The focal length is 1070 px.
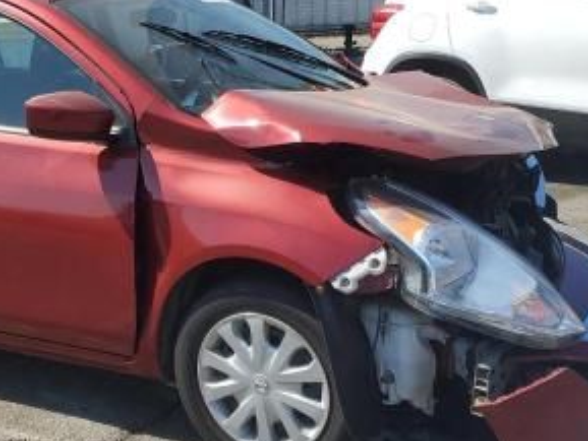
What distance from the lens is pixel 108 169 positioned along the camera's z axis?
11.8 feet

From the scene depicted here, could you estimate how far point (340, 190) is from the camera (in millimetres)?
3361

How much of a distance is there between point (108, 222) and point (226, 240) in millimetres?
451

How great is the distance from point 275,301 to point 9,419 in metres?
1.30

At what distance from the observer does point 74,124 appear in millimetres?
3479

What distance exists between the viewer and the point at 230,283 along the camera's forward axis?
345 cm

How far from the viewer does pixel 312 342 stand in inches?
130

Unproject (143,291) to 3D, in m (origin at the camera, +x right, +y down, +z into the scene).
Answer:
(-0.51, 0.24, 3.58)

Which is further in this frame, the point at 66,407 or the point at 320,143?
the point at 66,407

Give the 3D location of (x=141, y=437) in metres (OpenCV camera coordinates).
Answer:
(-0.55, 0.79, 3.85)

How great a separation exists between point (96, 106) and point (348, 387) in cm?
123

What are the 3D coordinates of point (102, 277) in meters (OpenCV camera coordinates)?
(-0.65, 0.19, 3.61)

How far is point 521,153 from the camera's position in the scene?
350cm

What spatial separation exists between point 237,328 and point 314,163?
0.58 m

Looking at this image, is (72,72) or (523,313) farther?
(72,72)

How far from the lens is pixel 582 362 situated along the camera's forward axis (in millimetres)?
3159

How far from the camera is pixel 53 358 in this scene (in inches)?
152

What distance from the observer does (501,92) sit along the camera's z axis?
776cm

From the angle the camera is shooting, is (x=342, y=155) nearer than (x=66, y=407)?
Yes

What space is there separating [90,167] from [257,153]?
60cm

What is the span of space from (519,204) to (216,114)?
109 cm
